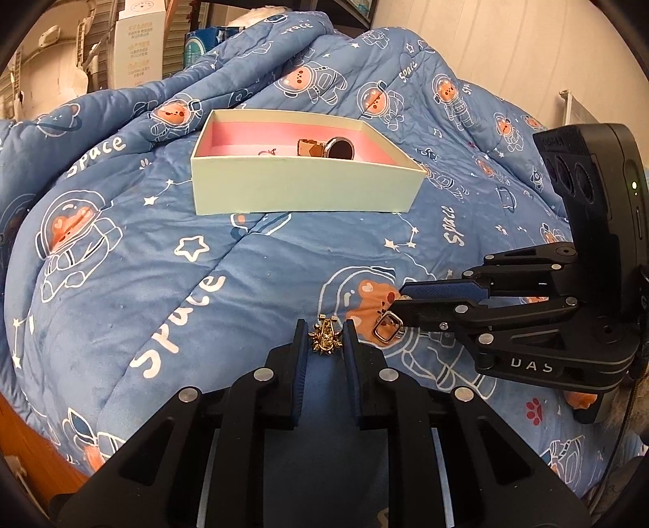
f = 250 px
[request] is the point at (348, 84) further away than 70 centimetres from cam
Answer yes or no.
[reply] No
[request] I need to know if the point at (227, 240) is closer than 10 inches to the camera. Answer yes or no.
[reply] Yes
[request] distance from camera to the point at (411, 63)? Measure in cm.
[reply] Approximately 36 centimetres.
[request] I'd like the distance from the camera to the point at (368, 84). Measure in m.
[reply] Looks like 0.35 metres.
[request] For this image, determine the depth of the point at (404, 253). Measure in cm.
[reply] I'd estimate 19 centimetres.
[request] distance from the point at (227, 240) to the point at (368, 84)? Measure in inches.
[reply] I'd say 15 inches.
